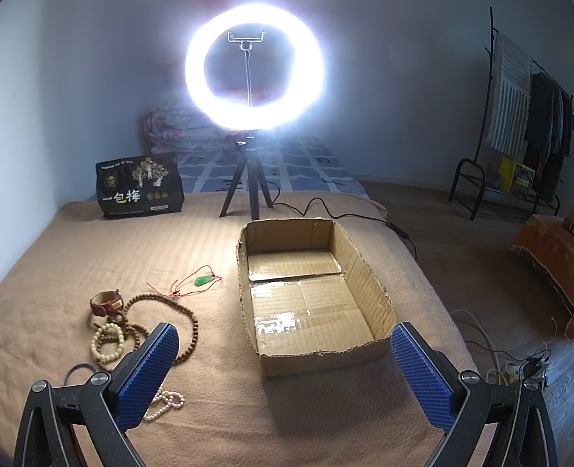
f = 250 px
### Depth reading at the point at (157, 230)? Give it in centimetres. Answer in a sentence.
The picture puts the point at (157, 230) at a depth of 51.9 cm.

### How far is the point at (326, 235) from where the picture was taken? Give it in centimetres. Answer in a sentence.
Seen from the camera, the point at (326, 235) lies at a depth of 46.4 cm.

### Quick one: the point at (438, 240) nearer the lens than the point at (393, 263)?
No

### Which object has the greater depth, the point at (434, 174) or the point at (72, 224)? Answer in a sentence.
Given the point at (434, 174) and the point at (72, 224), the farther one from the lens is the point at (434, 174).

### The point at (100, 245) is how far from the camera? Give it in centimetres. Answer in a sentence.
From the viewpoint of this photo, the point at (100, 245) is 45.9 cm away.

